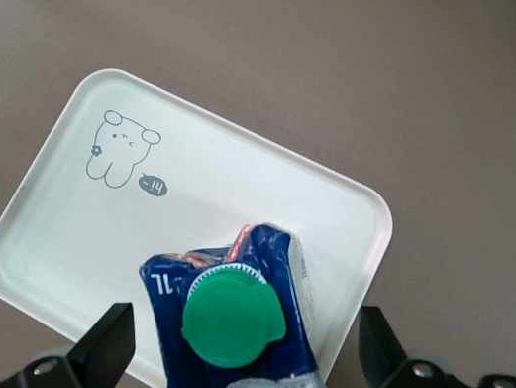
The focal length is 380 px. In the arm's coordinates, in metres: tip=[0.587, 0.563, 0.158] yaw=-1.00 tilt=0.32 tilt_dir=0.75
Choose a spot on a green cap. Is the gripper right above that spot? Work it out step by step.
Green cap: pixel (232, 313)
Where the gripper would land: (250, 315)
Gap right in the picture ≈ -0.001 m
Gap up in the picture ≈ 0.006 m
Picture right, in the arm's axes = (cos(yaw), sin(yaw)) = (cos(-1.00), sin(-1.00)) = (0.540, -0.841)
Picture up, in the arm's axes = (-sin(yaw), cos(yaw)) = (0.841, 0.540)
Move = gap right × picture right + gap up × picture up = -0.001 × (0.540, -0.841) + 0.006 × (0.841, 0.540) = (0.005, 0.004) m
Goal = tip + move = (0.587, 0.563) + (0.005, 0.004) = (0.592, 0.567) m
Length of the move = √(0.005² + 0.004²) = 0.006 m
Lined up (within 0.02 m)? 0.006 < 0.02, so yes
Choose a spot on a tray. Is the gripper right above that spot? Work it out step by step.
Tray: pixel (140, 174)
Where the gripper would land: (250, 315)
Gap right in the picture ≈ -0.119 m
Gap up in the picture ≈ 0.096 m
Picture right, in the arm's axes = (cos(yaw), sin(yaw)) = (cos(-1.00), sin(-1.00)) = (0.540, -0.841)
Picture up, in the arm's axes = (-sin(yaw), cos(yaw)) = (0.841, 0.540)
Move = gap right × picture right + gap up × picture up = -0.119 × (0.540, -0.841) + 0.096 × (0.841, 0.540) = (0.016, 0.152) m
Goal = tip + move = (0.587, 0.563) + (0.016, 0.152) = (0.603, 0.715) m
Length of the move = √(0.016² + 0.152²) = 0.153 m
Lined up (within 0.02 m)? 0.153 ≥ 0.02, so no
